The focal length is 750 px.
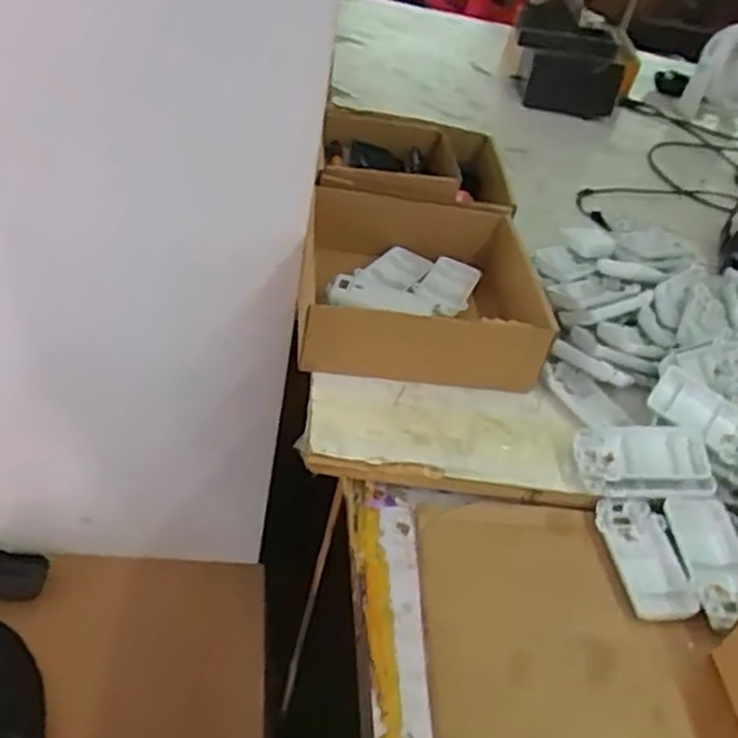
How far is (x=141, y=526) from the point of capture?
0.829m

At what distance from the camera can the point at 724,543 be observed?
53.6 centimetres

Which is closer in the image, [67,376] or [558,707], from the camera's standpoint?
[558,707]

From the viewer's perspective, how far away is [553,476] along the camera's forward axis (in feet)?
1.853

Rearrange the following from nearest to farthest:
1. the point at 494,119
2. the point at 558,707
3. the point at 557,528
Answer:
1. the point at 558,707
2. the point at 557,528
3. the point at 494,119

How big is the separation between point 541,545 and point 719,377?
0.816ft

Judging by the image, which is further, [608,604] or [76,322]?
[76,322]

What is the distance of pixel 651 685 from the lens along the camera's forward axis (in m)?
0.468

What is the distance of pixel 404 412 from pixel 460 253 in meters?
0.211

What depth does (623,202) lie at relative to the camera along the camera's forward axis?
941 millimetres

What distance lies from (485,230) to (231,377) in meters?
0.277

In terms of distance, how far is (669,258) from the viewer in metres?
0.754

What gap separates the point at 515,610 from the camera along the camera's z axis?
0.493 meters

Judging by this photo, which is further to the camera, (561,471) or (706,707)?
(561,471)

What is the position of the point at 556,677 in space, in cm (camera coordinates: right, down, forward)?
(11.5, 19.0, 46.4)

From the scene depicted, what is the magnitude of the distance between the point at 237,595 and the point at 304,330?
41.2cm

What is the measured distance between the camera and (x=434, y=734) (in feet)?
1.445

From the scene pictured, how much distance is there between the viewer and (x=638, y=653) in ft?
1.585

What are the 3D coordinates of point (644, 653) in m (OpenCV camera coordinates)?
(0.178, 0.184, 0.485)

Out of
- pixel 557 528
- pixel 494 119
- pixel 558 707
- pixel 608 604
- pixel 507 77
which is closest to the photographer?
pixel 558 707

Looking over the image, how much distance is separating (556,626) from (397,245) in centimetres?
38.7

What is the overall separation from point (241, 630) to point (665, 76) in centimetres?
112.3

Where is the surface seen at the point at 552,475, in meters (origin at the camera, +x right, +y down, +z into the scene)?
(0.138, 0.080, 0.565)
